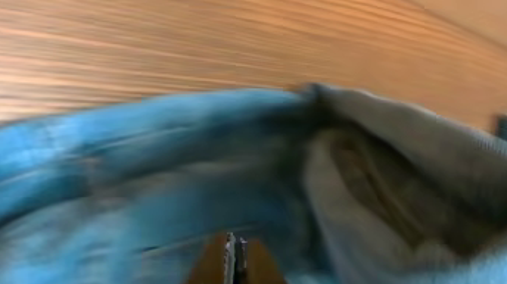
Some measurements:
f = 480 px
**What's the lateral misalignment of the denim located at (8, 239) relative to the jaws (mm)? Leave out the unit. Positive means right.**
-95

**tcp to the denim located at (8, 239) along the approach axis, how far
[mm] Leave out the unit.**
79

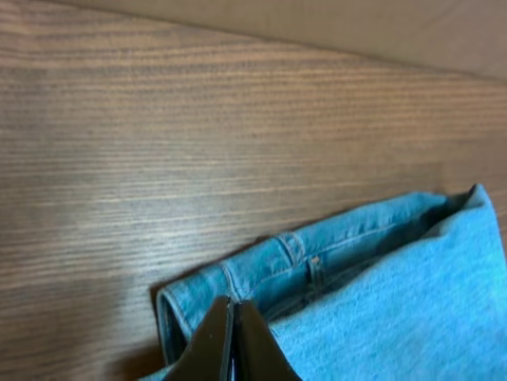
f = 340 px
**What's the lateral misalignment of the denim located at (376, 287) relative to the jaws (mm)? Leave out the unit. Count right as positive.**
+95

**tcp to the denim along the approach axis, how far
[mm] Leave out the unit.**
107

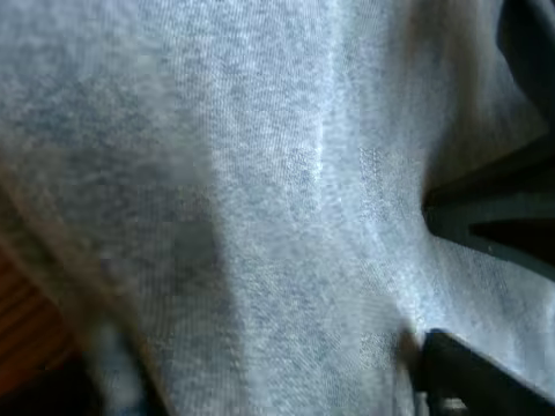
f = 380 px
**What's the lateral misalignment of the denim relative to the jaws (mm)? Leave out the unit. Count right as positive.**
-19

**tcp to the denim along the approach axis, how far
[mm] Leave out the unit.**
6

